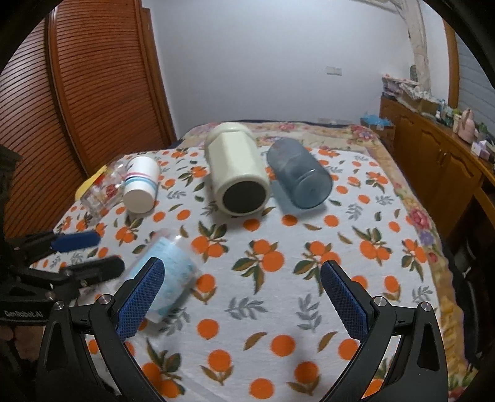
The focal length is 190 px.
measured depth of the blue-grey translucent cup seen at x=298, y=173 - 22.5 centimeters
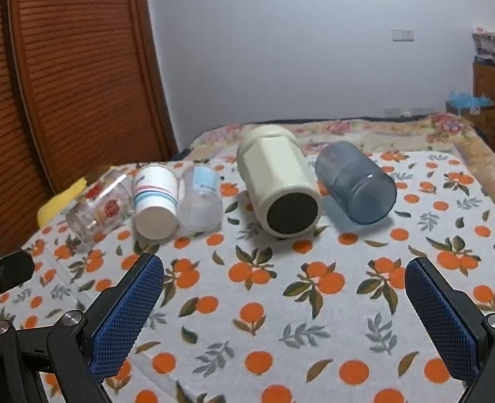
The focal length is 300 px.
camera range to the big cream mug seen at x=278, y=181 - 29.0 centimeters
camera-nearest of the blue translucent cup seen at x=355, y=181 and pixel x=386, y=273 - Pixel x=386, y=273
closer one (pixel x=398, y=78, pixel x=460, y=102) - Pixel x=460, y=102
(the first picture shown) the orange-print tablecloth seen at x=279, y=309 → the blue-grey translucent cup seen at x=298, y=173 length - 15.7 centimeters
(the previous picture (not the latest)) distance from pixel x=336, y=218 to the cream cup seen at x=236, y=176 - 14.4 centimeters
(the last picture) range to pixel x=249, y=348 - 21.1 centimeters
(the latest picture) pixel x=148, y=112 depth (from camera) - 134.0 centimeters
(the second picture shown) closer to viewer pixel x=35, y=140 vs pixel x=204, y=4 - Pixel x=35, y=140
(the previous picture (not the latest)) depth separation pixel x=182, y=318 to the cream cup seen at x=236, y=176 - 5.2 centimeters
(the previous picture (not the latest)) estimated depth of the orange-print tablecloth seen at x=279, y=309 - 15.7 centimeters
